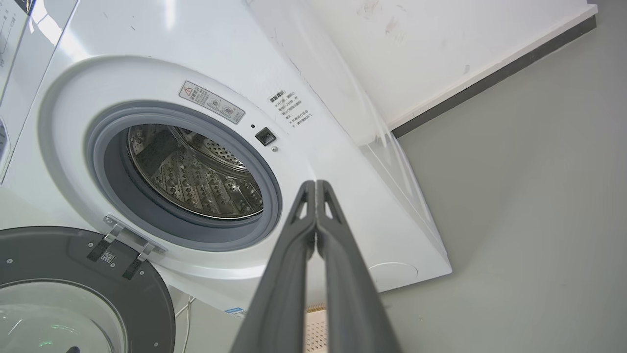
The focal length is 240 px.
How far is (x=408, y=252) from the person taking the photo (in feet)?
1.50

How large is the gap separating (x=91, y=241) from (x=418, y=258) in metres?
0.64

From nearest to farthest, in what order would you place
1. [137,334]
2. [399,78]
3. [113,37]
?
[113,37] → [137,334] → [399,78]

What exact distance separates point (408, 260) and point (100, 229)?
64.1 centimetres

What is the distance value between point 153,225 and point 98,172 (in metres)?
0.15

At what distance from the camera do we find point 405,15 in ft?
2.36

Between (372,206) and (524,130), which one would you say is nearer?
(372,206)

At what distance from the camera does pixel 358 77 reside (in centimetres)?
85.0

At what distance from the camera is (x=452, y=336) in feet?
1.46

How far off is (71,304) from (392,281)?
62.5 centimetres

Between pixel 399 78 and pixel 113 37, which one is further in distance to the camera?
pixel 399 78

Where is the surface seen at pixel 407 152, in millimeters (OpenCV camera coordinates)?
(353, -79, 888)

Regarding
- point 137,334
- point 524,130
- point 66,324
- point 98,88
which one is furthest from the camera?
point 524,130

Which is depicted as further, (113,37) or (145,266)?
(145,266)

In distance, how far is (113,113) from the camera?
336 millimetres

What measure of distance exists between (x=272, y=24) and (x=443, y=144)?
72.0cm

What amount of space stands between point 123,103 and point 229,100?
0.15 meters

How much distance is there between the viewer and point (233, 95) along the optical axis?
307mm

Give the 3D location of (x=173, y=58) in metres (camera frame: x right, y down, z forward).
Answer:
(-0.155, -0.130, 0.266)

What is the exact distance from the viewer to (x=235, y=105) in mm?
317

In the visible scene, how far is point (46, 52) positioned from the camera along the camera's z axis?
27.5 cm

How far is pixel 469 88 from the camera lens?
2.693 feet

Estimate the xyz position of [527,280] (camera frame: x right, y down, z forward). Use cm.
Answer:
(39.9, 19.6, 42.6)
